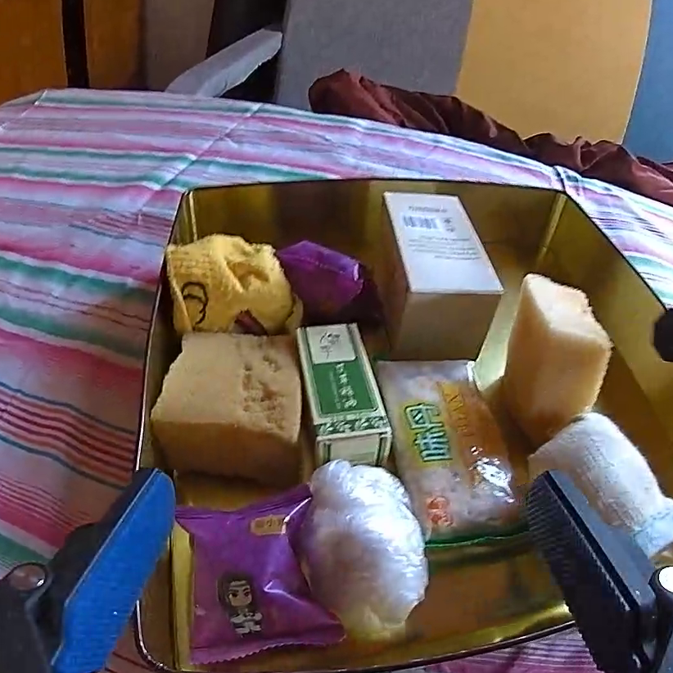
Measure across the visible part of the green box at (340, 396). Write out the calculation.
Actual span ≈ 3.1 cm
Edges: (306, 401), (377, 391)
Span in pixels = √((377 - 306)² + (401 - 391)²) = 72 px
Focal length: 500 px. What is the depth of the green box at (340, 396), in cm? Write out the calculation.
Distance = focal length · actual span / span in pixels = 500 · 3.1 / 72 = 21.5 cm
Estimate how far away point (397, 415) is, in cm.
22.1
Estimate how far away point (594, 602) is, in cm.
7.3
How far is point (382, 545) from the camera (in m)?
0.161
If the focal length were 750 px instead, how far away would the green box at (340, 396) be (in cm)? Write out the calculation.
Distance = focal length · actual span / span in pixels = 750 · 3.1 / 72 = 32.3 cm
